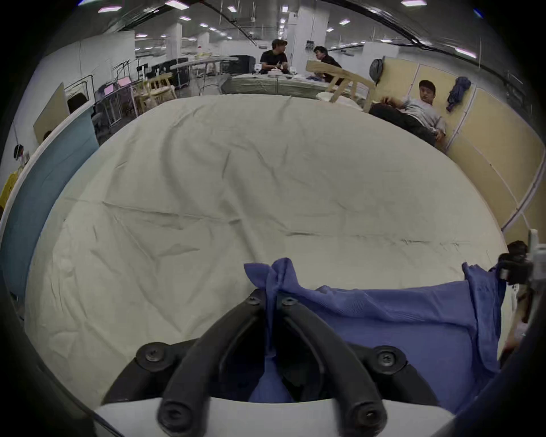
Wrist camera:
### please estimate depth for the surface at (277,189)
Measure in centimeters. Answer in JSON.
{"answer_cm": 20.0}

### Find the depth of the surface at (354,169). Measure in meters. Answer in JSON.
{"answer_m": 0.251}

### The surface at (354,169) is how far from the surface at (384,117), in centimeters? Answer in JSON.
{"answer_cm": 128.4}

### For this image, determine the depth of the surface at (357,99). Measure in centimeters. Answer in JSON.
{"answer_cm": 119.8}

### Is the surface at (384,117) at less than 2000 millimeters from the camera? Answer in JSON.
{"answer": true}

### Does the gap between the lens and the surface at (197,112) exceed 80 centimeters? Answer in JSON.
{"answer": false}

